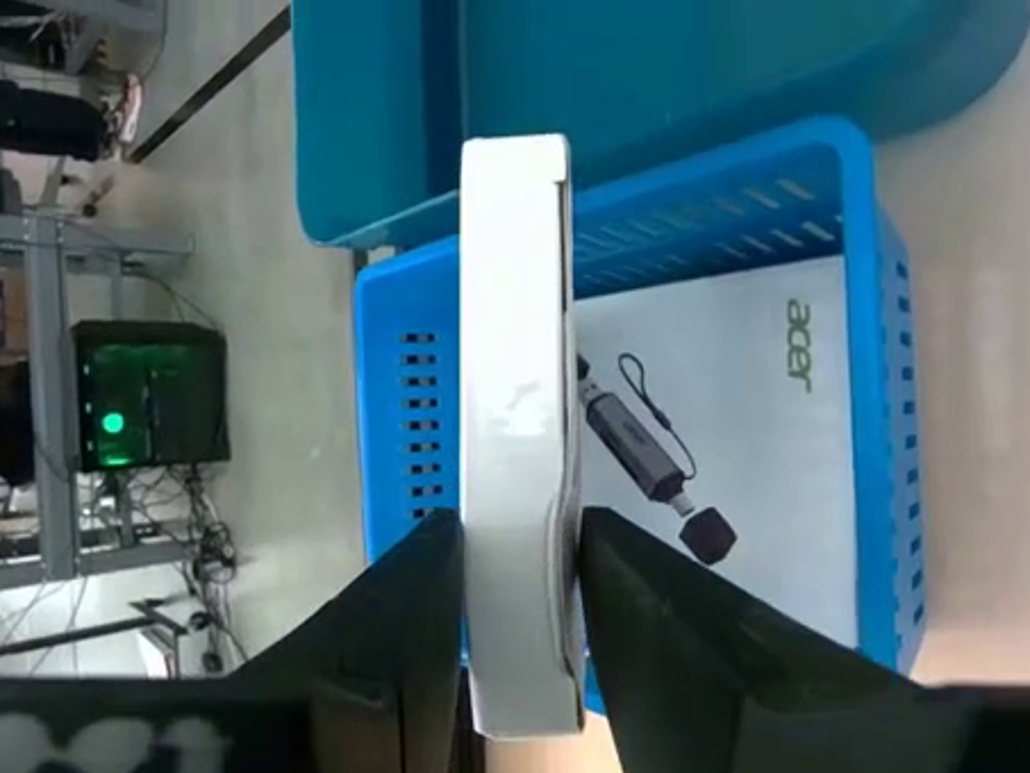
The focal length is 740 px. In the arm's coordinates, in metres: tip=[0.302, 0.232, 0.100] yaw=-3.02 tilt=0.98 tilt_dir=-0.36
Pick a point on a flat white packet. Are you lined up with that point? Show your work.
Flat white packet: pixel (512, 408)
Going straight down, the gripper lands at: (808, 512)
Error right in the image ≈ 0.008 m (as if seen from straight overhead; perspective puts the point's pixel left of the landing spot)
Error up in the image ≈ 0.019 m
Image right, in the arm's axes = (cos(yaw), sin(yaw)) = (cos(-3.02), sin(-3.02)) = (-0.993, -0.121)
Image up, in the arm's axes = (-sin(yaw), cos(yaw)) = (0.121, -0.993)
Move = error right × image right + error up × image up = 0.008 × (-0.993, -0.121) + 0.019 × (0.121, -0.993) = (-0.006, -0.020) m
Goal = tip + move = (0.302, 0.232) + (-0.006, -0.020) = (0.296, 0.212) m
Length of the move = √((-0.006)² + (-0.020)²) = 0.021 m
Lined up (within 0.02 m)? 0.021 ≥ 0.02, so no
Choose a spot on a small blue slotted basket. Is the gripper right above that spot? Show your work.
Small blue slotted basket: pixel (796, 385)
Going straight down, the gripper lands at: (808, 512)
Error right in the image ≈ 0.001 m
Error up in the image ≈ 0.027 m
Image right, in the arm's axes = (cos(yaw), sin(yaw)) = (cos(-3.02), sin(-3.02)) = (-0.993, -0.121)
Image up, in the arm's axes = (-sin(yaw), cos(yaw)) = (0.121, -0.993)
Move = error right × image right + error up × image up = 0.001 × (-0.993, -0.121) + 0.027 × (0.121, -0.993) = (0.002, -0.027) m
Goal = tip + move = (0.302, 0.232) + (0.002, -0.027) = (0.304, 0.205) m
Length of the move = √(0.002² + (-0.027)²) = 0.027 m
Lined up (within 0.02 m)? 0.027 ≥ 0.02, so no
